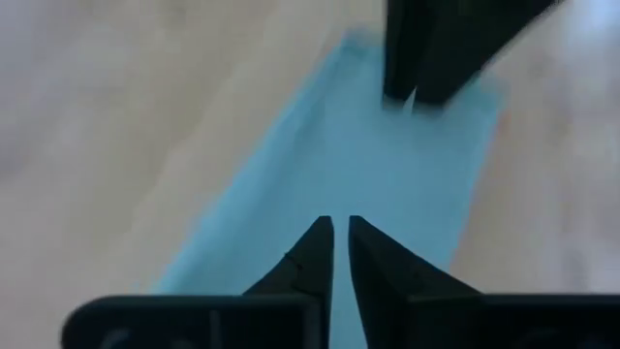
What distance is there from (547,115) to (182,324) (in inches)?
11.63

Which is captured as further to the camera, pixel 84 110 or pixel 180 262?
pixel 84 110

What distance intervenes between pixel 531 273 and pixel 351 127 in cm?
14.0

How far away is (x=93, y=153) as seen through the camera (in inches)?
6.71

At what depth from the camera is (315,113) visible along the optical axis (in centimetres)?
20.6

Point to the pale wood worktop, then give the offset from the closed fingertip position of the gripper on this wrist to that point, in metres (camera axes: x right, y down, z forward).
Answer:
(127,115), offset (-0.119, -0.055, 0.074)

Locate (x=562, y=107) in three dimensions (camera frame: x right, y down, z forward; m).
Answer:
(0.202, -0.057, 0.251)

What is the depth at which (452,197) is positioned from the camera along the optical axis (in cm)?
19.7

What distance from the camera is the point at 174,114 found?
0.189 metres

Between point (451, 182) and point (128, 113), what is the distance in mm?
204

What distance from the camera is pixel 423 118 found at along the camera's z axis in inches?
8.68

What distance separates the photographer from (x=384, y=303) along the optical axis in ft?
0.228

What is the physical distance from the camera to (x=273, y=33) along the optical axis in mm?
231

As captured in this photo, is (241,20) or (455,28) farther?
(241,20)

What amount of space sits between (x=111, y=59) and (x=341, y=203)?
0.171 m

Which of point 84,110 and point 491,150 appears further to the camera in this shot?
point 491,150

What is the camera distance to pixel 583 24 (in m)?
0.306

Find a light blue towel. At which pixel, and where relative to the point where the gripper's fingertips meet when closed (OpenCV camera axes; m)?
(388, 174), offset (0.038, -0.021, 0.087)

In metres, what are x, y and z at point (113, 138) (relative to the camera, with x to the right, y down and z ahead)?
(-0.113, -0.022, 0.176)
